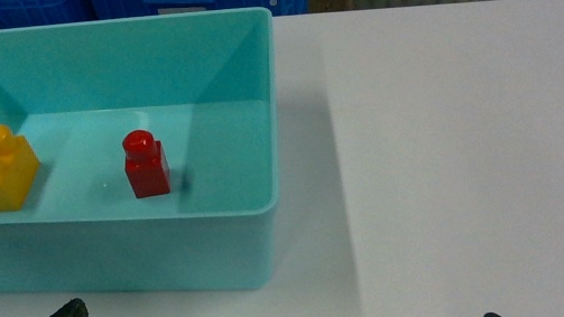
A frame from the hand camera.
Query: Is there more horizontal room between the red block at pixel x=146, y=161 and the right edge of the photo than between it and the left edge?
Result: yes
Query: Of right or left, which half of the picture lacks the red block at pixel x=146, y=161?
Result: right
